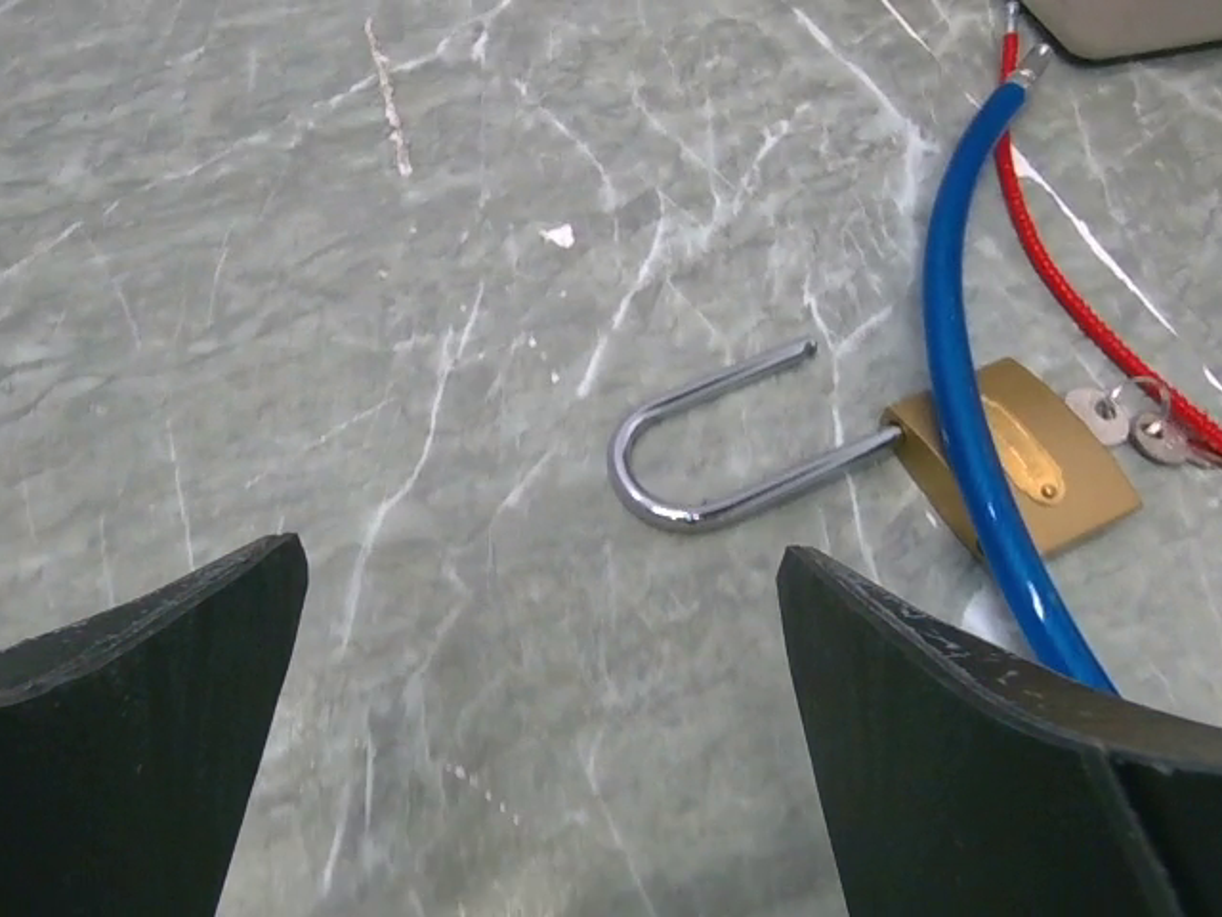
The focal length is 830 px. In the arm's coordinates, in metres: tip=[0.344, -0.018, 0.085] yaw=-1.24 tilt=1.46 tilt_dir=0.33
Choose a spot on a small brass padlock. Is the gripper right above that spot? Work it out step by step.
Small brass padlock: pixel (1074, 488)
Where the gripper would land: (560, 688)
Gap right in the image ≈ 0.140 m
Gap up in the image ≈ 0.050 m
Image right, in the arm's axes = (cos(yaw), sin(yaw)) = (cos(-1.24), sin(-1.24)) = (0.325, -0.946)
Image up, in the arm's axes = (-sin(yaw), cos(yaw)) = (0.946, 0.325)
Move = gap right × image right + gap up × image up = 0.140 × (0.325, -0.946) + 0.050 × (0.946, 0.325) = (0.093, -0.116) m
Goal = tip + move = (0.344, -0.018) + (0.093, -0.116) = (0.437, -0.134) m
Distance to move = √(0.093² + (-0.116)²) = 0.149 m
Lined up (within 0.02 m)? 0.149 ≥ 0.02, so no
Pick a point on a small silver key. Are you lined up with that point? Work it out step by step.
Small silver key: pixel (1091, 402)
Where the gripper would land: (560, 688)
Gap right in the image ≈ 0.159 m
Gap up in the image ≈ 0.085 m
Image right, in the arm's axes = (cos(yaw), sin(yaw)) = (cos(-1.24), sin(-1.24)) = (0.325, -0.946)
Image up, in the arm's axes = (-sin(yaw), cos(yaw)) = (0.946, 0.325)
Move = gap right × image right + gap up × image up = 0.159 × (0.325, -0.946) + 0.085 × (0.946, 0.325) = (0.132, -0.123) m
Goal = tip + move = (0.344, -0.018) + (0.132, -0.123) = (0.476, -0.141) m
Distance to move = √(0.132² + (-0.123)²) = 0.180 m
Lined up (within 0.02 m)? 0.180 ≥ 0.02, so no
